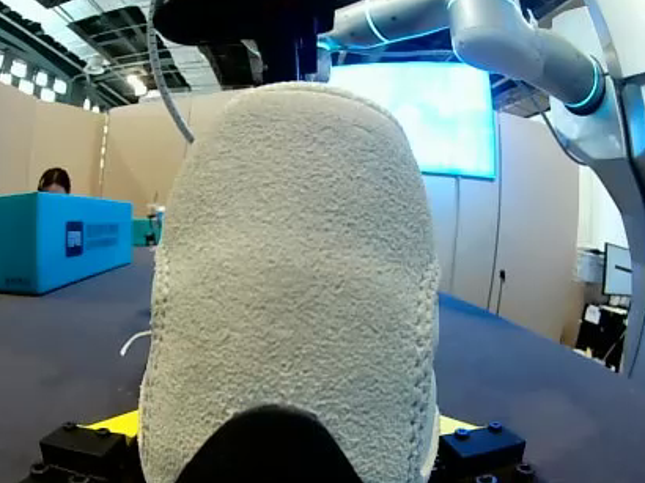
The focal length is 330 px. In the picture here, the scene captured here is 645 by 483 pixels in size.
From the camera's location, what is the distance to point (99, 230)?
1.677 ft

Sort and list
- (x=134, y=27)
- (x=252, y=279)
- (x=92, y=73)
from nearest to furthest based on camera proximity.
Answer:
(x=252, y=279), (x=134, y=27), (x=92, y=73)

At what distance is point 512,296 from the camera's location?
225.8 cm

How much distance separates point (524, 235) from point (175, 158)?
9.061 feet

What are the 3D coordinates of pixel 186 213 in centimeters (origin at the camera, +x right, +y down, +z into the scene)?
(-2.6, -0.6, 5.9)

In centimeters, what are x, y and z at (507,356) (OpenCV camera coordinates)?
(18.0, 10.2, 27.0)

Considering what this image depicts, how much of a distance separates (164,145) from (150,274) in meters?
2.214

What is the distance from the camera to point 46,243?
33.8cm

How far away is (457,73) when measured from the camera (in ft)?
5.097

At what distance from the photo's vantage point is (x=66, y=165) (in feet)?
6.706

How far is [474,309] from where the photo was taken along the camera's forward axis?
466 millimetres

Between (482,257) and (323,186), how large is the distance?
2.496 metres

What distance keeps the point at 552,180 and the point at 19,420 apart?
3.014m

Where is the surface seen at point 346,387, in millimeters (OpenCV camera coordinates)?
(5, 24, 52)

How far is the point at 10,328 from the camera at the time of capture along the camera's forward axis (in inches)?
8.01

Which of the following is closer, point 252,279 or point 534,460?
point 252,279

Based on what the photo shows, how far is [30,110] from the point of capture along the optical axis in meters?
1.591

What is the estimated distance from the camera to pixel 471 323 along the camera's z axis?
0.380 metres

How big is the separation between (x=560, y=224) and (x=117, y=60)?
21.303 ft

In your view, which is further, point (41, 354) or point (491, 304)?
point (491, 304)

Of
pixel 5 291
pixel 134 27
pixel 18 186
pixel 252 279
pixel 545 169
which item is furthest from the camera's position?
pixel 134 27

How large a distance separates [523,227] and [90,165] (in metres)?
3.540

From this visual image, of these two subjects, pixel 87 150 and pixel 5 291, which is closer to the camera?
pixel 5 291
